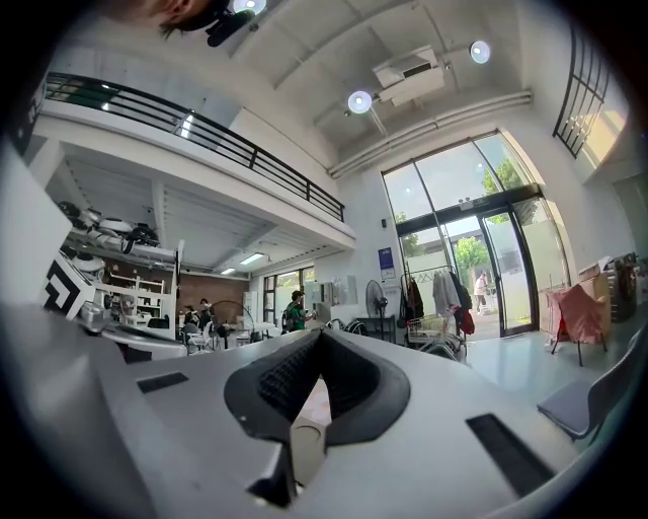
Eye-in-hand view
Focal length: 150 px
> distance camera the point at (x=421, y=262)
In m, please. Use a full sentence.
Measured from the camera, the point at (x=421, y=262) is 2.409m away.
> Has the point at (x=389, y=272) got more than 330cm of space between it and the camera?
No.
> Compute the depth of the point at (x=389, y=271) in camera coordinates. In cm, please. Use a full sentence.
Measured from the camera, the point at (x=389, y=271) is 258.1cm away.
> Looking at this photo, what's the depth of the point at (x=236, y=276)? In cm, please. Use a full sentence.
In this image, the depth of the point at (x=236, y=276) is roughly 463.6cm.
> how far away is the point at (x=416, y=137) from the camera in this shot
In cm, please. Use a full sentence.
From the lens, the point at (x=416, y=137) is about 216.4cm away.
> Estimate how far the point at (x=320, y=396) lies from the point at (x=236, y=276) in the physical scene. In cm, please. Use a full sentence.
Taking depth into account, the point at (x=236, y=276) and the point at (x=320, y=396) are 506.9cm apart.
